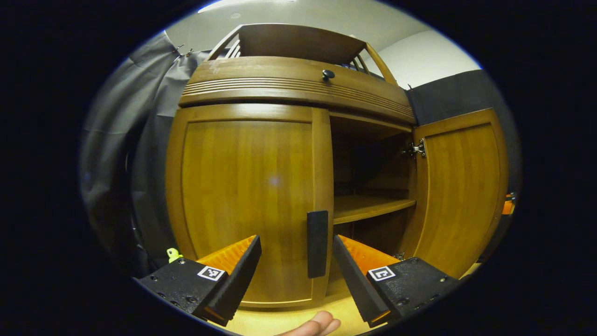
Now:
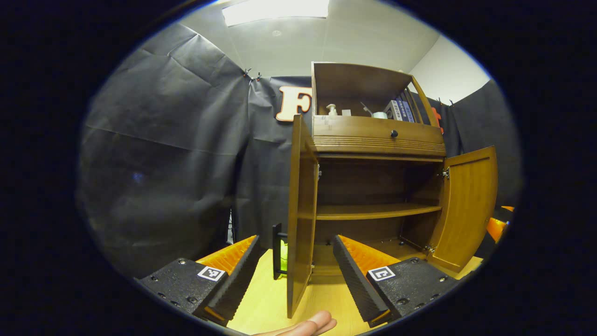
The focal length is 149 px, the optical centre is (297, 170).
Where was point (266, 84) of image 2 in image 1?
[193, 58]
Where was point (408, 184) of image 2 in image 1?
[356, 170]
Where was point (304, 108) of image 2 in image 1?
hidden
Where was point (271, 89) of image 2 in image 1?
[195, 62]
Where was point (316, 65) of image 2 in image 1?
[244, 27]
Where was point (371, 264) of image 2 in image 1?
on the gripper
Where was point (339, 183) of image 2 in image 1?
hidden
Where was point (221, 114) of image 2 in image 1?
[128, 87]
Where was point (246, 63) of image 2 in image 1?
[184, 38]
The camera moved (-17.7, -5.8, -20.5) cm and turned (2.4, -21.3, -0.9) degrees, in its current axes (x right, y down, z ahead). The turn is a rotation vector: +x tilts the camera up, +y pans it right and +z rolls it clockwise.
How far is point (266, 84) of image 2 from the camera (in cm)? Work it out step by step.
In image 1: (193, 58)
Lens distortion: too large to triangulate
Depth by eye ≈ 85.2 cm
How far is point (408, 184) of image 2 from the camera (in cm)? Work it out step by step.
In image 1: (356, 170)
Lens distortion: too large to triangulate
Depth by eye ≈ 64.4 cm
